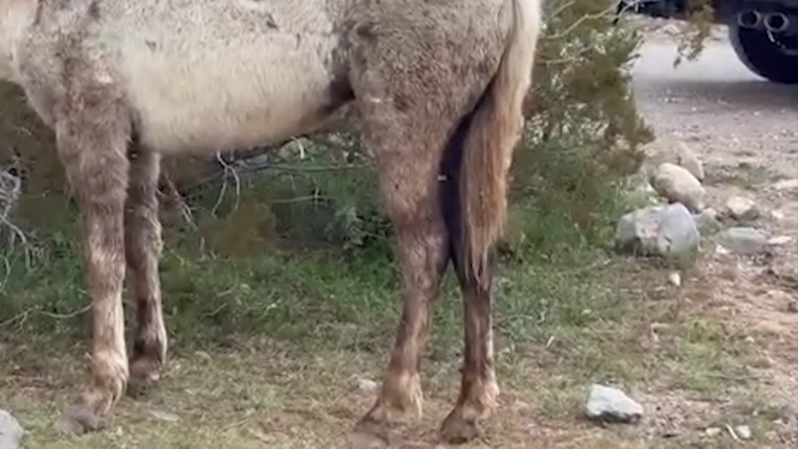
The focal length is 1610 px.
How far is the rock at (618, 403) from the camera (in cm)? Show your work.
Opposite edges: (586, 400), (643, 411)
Physical size ≈ 19.1 cm
Apparent size = √((643 − 586)² + (411 − 400)²) = 58 px
Distance from the camera = focal length × physical size / apparent size = 1610 × 19.1 / 58 = 530.2 cm
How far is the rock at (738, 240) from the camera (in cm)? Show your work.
Opposite edges: (715, 240), (767, 240)
Physical size ≈ 23.8 cm
Apparent size = 767 − 715 = 52 px
Distance from the camera = focal length × physical size / apparent size = 1610 × 23.8 / 52 = 736.9 cm
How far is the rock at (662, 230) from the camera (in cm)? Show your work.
Opposite edges: (615, 236), (698, 229)
Physical size ≈ 37.0 cm
Apparent size = √((698 − 615)² + (236 − 229)²) = 83 px
Distance from the camera = focal length × physical size / apparent size = 1610 × 37.0 / 83 = 717.7 cm
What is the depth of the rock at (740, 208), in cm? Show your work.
Opposite edges: (725, 208), (758, 208)
Physical size ≈ 16.4 cm
Apparent size = 758 − 725 = 33 px
Distance from the camera = focal length × physical size / apparent size = 1610 × 16.4 / 33 = 800.1 cm
